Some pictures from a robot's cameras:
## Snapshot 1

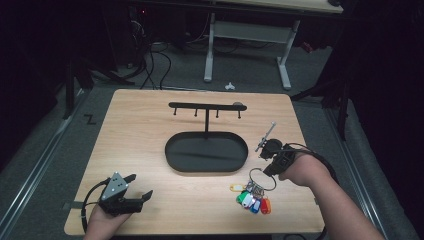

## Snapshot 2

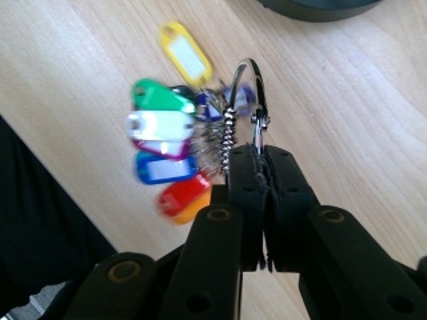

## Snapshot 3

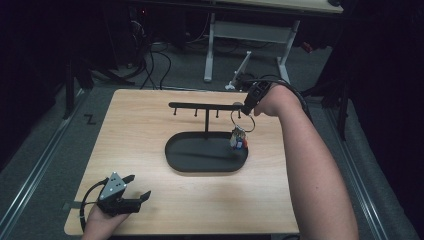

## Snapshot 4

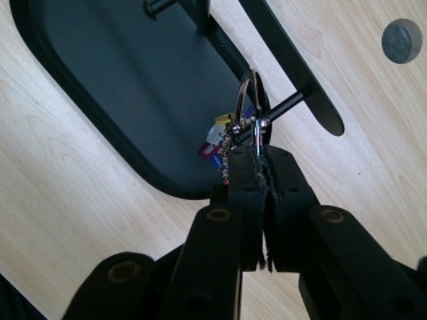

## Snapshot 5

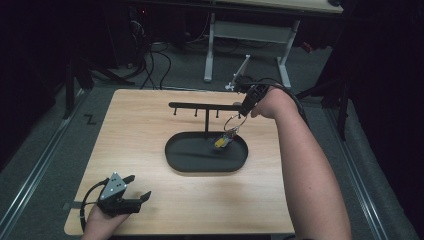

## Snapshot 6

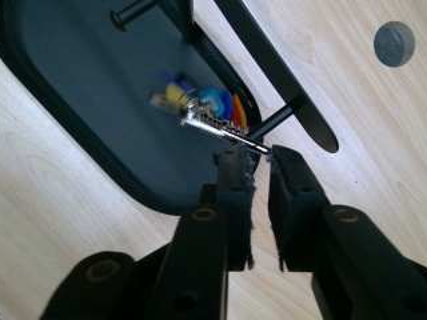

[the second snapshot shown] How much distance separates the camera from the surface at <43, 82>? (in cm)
22.8 cm
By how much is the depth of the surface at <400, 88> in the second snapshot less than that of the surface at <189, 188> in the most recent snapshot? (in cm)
10.6 cm
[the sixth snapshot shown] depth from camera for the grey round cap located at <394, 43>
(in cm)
31.4 cm
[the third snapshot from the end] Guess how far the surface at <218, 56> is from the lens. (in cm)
31.4 cm
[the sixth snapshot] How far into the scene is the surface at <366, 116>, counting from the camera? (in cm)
31.8 cm
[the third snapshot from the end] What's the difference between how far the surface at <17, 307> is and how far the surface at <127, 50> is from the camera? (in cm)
6.1 cm
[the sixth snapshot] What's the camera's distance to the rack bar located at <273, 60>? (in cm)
11.5 cm
